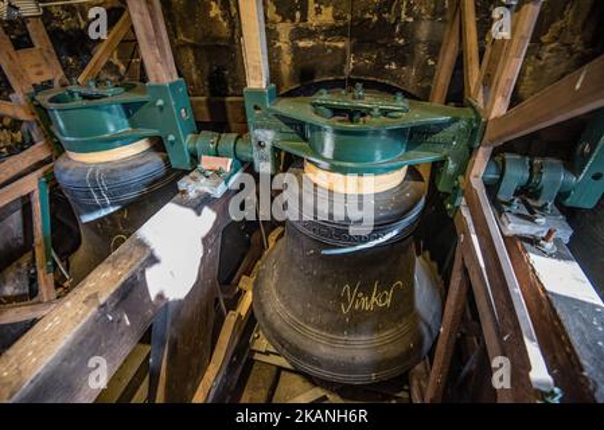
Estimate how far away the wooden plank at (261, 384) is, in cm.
168.0
